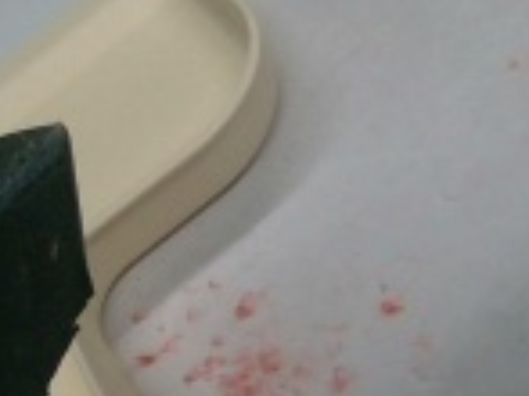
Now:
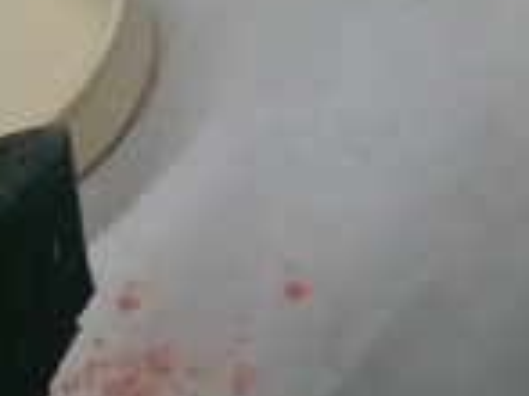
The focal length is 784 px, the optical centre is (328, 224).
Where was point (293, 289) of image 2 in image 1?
[388, 307]
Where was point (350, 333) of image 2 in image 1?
[437, 346]
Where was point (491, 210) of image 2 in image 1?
out of view
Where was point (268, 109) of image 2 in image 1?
[373, 155]
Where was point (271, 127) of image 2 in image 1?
[375, 170]
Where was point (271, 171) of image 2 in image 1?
[373, 206]
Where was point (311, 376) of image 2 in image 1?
[400, 380]
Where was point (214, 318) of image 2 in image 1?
[318, 327]
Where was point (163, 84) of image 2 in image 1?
[283, 129]
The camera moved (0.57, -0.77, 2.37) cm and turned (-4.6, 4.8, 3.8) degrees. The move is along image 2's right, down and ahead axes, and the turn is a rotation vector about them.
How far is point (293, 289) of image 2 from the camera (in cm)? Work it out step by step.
Match in image 1: (388, 307)
Lens distortion: small
Corrected for the turn = (388, 307) rotated by (4.6, -4.8, -3.8) degrees = (325, 242)
Shift in y = 242 - 289 = -47 px
Pixels from centre = 242 - 224 = 18 px
Depth = (focal length · move down - pixels from centre · move ahead) / shift = (784 · (-0.77) - 18 · 2.37) / (-47) = (-603.68 - 42.66) / (-47) = -646.34 / (-47) = 13.8 cm
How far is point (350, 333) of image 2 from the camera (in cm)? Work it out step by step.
Match in image 1: (437, 346)
Lens distortion: small
Corrected for the turn = (437, 346) rotated by (4.6, -4.8, -3.8) degrees = (376, 276)
Shift in y = 276 - 333 = -57 px
Pixels from centre = 276 - 224 = 52 px
Depth = (focal length · move down - pixels from centre · move ahead) / shift = (784 · (-0.77) - 52 · 2.37) / (-57) = (-603.68 - 123.24) / (-57) = -726.92 / (-57) = 12.8 cm
